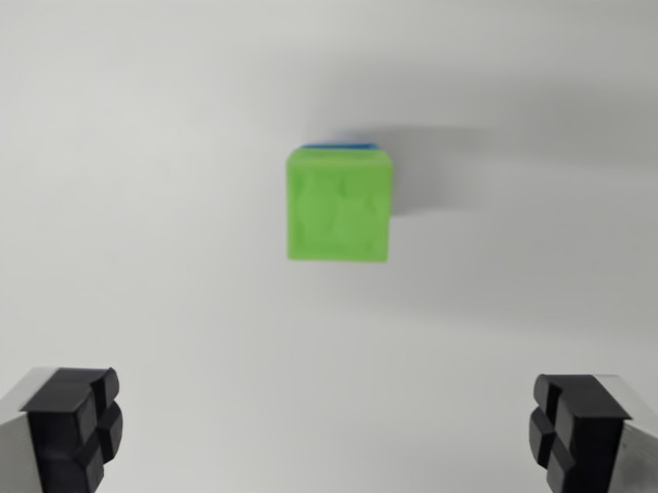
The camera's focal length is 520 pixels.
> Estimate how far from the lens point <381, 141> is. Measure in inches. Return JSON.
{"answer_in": 14.4}
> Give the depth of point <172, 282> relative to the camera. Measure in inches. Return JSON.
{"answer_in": 15.6}
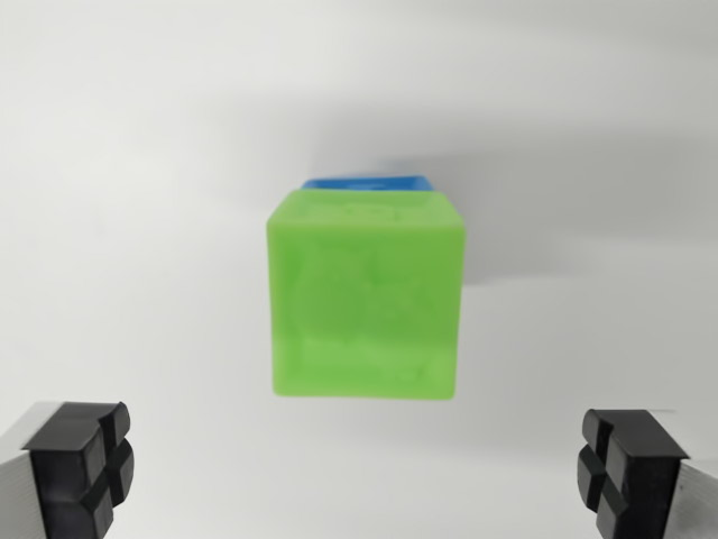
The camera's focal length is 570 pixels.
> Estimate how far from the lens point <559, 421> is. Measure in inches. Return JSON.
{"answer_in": 11.4}
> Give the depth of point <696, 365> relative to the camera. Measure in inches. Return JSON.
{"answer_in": 11.0}
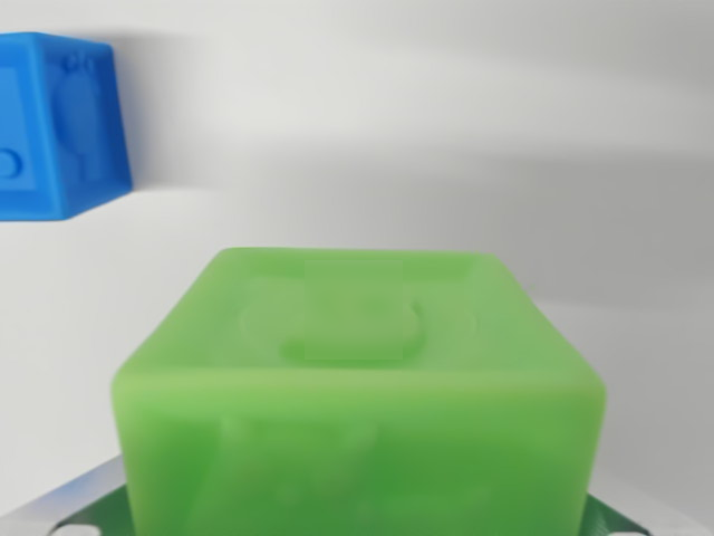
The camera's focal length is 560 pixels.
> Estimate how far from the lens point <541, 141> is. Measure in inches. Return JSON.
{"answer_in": 8.5}
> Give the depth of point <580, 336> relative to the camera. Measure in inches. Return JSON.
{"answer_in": 9.3}
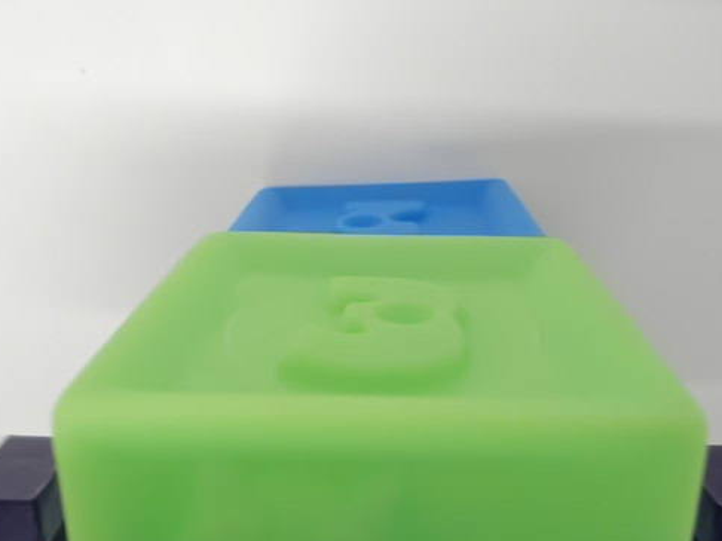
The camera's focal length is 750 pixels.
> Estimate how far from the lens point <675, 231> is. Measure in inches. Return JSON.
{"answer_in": 6.4}
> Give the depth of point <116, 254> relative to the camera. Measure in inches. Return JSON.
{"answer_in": 6.7}
